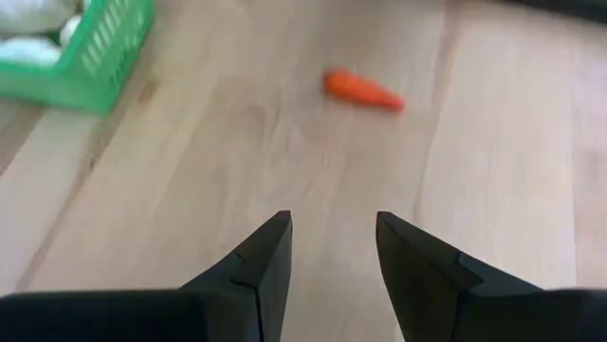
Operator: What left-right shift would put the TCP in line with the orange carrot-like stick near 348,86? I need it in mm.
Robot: It comes to 17 mm right.
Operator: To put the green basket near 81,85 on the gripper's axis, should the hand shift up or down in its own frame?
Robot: The gripper should go up.
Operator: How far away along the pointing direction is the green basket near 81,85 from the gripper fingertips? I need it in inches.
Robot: The green basket near 81,85: 2.5 in.
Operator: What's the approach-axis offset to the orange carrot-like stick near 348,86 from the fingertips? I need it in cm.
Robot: Close to 10.8 cm.
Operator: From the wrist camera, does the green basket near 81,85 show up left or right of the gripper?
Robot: Left for the green basket near 81,85.
